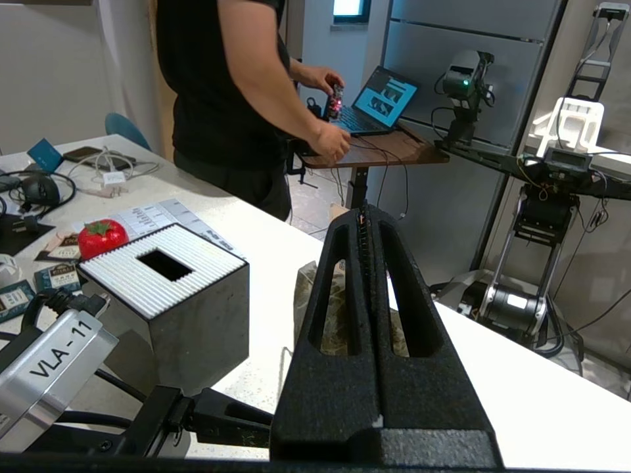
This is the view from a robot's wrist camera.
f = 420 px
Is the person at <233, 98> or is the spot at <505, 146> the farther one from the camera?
the spot at <505, 146>

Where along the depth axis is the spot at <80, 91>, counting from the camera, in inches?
approximately 83.1 in

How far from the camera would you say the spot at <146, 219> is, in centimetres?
approximately 87.4 cm

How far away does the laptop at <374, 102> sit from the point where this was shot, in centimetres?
approximately 167.9 cm

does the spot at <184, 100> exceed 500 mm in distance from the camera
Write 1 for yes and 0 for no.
1

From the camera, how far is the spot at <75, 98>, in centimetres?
approximately 210.3 cm

